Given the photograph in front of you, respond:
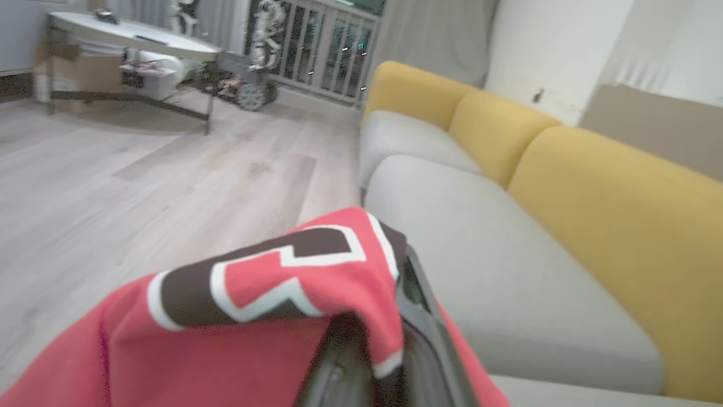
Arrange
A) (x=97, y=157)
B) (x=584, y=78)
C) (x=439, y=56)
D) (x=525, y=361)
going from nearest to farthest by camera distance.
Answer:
1. (x=525, y=361)
2. (x=97, y=157)
3. (x=584, y=78)
4. (x=439, y=56)

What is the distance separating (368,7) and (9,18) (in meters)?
2.776

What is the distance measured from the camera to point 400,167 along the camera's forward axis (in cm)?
149.3

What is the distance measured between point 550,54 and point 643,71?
63.3cm

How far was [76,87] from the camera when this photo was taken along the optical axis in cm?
199.3

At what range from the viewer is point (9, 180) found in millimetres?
1348

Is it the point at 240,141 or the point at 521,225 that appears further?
the point at 240,141

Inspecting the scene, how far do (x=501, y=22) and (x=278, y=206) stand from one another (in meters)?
2.761

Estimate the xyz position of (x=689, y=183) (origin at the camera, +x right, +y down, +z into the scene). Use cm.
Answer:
(81.6, -4.8, 91.4)

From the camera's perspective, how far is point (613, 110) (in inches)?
63.27

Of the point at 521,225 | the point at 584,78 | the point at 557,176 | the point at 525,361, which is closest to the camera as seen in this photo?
the point at 525,361

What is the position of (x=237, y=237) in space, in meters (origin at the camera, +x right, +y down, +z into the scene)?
(-0.434, 0.119, 1.412)

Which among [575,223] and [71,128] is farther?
[71,128]

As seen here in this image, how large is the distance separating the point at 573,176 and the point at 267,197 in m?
1.243

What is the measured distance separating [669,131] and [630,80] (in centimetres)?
69.5

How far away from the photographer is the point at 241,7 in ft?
11.170

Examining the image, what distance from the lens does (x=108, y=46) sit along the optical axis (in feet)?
6.926

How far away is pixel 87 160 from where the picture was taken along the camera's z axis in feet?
5.345

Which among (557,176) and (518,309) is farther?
(557,176)

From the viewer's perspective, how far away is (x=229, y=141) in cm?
230.9

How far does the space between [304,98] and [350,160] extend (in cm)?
143.7

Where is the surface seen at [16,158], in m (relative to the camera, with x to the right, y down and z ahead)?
(-1.286, -0.170, 1.496)

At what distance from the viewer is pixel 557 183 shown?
1389 millimetres
